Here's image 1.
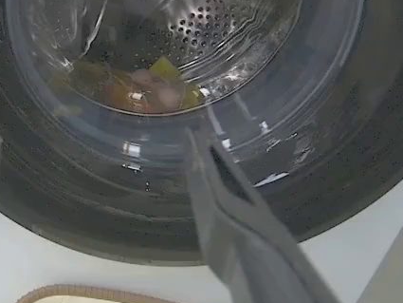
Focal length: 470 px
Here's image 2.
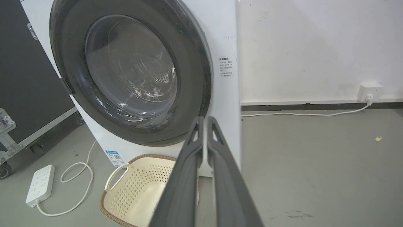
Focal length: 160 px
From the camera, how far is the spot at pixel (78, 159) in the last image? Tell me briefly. Roughly 914mm from the viewpoint.
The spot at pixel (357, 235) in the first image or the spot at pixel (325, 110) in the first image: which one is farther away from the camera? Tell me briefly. The spot at pixel (357, 235) in the first image, by depth.
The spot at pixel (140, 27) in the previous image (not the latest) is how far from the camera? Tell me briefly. It's about 446mm away.
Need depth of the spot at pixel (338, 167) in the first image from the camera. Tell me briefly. Approximately 465mm.
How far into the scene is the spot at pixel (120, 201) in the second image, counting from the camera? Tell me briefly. I'd say 552mm.
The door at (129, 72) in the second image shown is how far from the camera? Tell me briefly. Roughly 499mm.
